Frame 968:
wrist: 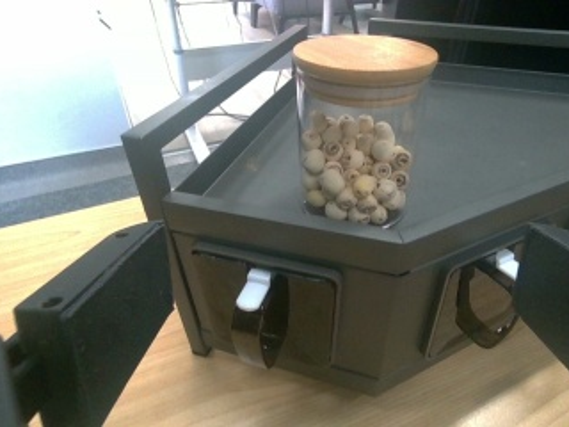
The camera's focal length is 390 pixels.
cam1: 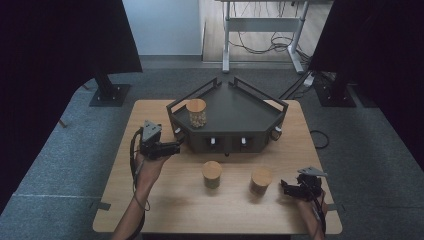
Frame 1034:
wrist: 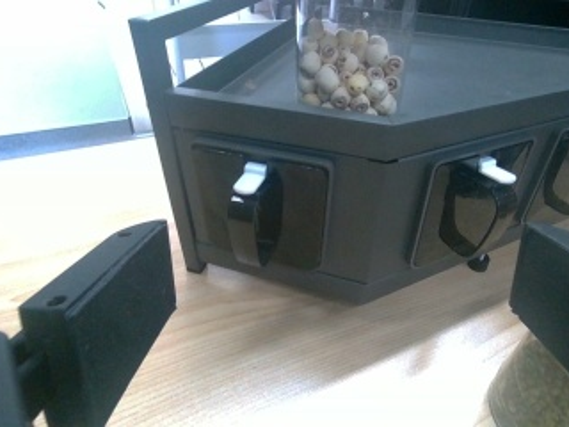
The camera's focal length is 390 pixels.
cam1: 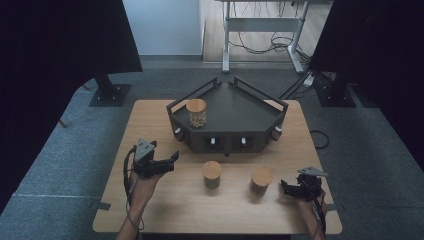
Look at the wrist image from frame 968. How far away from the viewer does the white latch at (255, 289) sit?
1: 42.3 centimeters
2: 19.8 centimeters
2
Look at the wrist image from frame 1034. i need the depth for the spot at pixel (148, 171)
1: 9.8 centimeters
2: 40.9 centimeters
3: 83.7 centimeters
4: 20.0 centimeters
2
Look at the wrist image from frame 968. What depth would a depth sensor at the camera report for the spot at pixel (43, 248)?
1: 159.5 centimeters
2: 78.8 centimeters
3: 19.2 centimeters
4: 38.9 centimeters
4
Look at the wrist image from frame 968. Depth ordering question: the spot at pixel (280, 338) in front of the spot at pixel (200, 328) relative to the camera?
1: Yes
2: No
1
